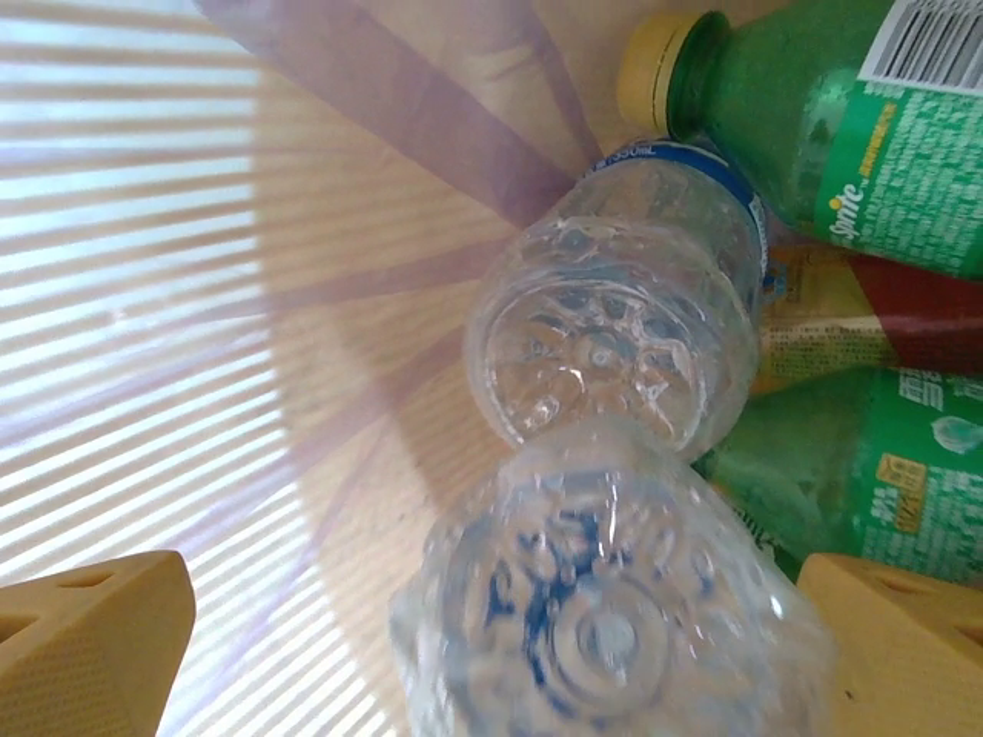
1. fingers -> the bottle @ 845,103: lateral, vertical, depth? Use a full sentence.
Along the gripper's own axes, the bottle @ 845,103 is offset from the fingertips by 71 mm to the right, 65 mm up and 64 mm forward.
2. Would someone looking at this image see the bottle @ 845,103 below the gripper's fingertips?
No.
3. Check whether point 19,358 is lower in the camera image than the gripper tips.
No.
